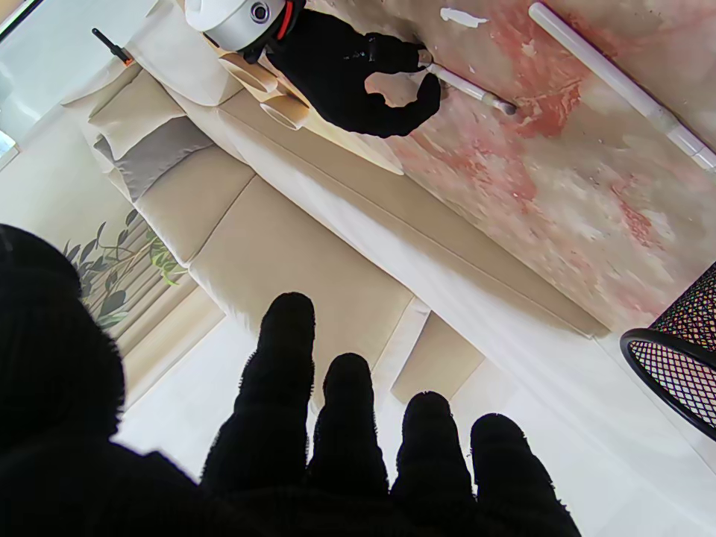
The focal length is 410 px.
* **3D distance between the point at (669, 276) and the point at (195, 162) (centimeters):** 76.8
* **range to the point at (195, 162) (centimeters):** 80.0
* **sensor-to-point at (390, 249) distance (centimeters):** 61.7
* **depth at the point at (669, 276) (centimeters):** 32.9
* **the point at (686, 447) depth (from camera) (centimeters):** 45.0
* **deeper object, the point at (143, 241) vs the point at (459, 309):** point at (143, 241)
